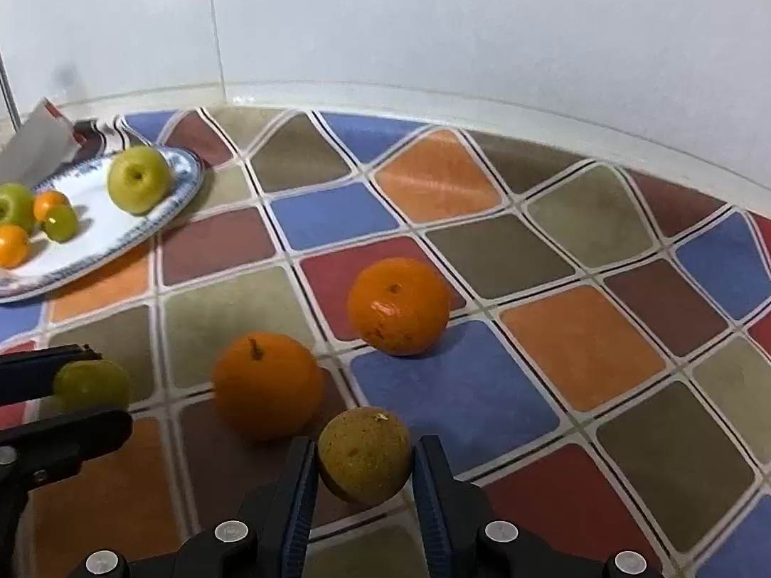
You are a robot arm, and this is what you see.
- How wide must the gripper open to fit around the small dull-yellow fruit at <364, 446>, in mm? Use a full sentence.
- The span of the small dull-yellow fruit at <364, 446> from edge to edge is 25 millimeters.
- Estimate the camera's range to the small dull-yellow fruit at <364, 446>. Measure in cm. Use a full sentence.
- The small dull-yellow fruit at <364, 446> is at a depth of 11.1 centimeters.
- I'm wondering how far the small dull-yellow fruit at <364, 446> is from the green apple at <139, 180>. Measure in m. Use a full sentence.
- In the real scene, the green apple at <139, 180> and the small dull-yellow fruit at <364, 446> are separated by 0.256 meters, point to point.
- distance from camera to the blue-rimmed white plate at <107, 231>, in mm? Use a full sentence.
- The blue-rimmed white plate at <107, 231> has a depth from the camera of 272 millimeters.
